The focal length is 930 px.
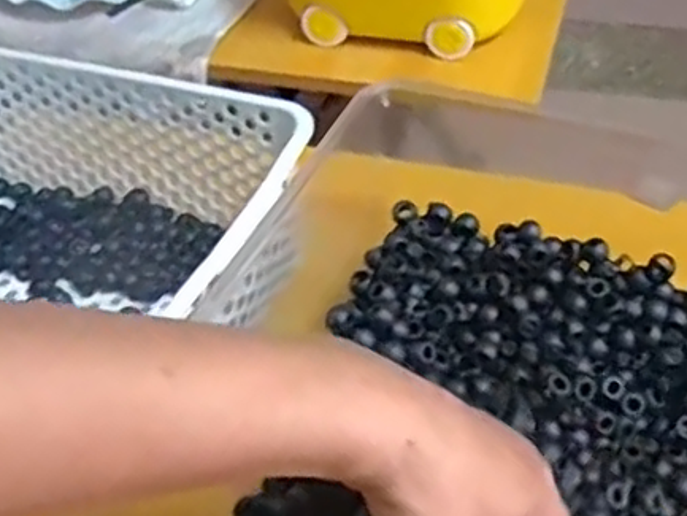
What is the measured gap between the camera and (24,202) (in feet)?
2.256

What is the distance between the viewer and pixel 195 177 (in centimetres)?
64.0

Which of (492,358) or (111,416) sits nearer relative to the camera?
(111,416)

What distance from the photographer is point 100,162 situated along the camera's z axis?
26.41 inches

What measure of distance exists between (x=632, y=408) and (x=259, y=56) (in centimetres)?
48.3

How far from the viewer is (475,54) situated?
0.790 metres

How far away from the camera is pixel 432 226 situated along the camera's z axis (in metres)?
0.553

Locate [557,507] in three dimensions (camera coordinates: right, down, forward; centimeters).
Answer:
(8.9, 10.3, 38.2)

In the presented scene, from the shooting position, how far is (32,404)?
0.863 feet

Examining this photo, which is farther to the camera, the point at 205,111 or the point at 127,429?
the point at 205,111

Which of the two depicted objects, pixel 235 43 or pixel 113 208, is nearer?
pixel 113 208

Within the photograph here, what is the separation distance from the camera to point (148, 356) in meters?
0.284

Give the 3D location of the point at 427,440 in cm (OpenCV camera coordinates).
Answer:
(3.0, 6.3, 32.6)

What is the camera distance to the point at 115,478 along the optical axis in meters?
0.286

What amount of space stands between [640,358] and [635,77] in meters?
1.273

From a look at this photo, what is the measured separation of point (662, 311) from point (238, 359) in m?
0.294

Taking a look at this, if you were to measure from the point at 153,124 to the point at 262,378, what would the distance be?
0.371m

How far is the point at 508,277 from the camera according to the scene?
20.44 inches

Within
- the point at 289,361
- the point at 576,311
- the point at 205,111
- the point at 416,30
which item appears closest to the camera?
the point at 289,361

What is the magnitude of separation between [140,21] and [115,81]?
0.284 meters

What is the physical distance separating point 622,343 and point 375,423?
239mm

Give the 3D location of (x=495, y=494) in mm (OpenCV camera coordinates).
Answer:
(55, 86, 337)

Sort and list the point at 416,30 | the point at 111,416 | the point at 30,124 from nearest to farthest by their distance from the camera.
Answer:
the point at 111,416, the point at 30,124, the point at 416,30
